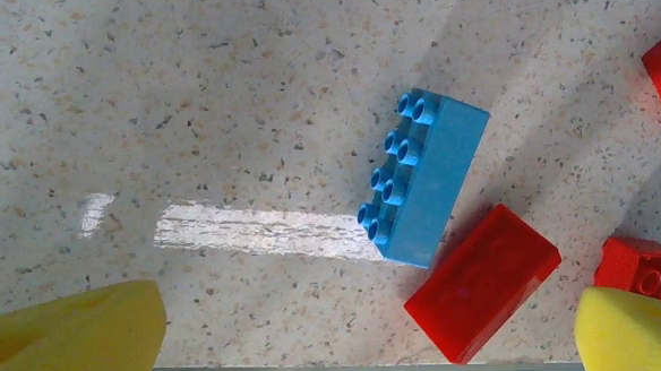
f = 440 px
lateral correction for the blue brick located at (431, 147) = Right
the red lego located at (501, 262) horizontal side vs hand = Right
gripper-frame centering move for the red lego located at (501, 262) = Right: 5.6 cm, down: 5.5 cm
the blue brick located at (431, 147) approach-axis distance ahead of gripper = 7.3 cm
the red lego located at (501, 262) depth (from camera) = 18.6 cm
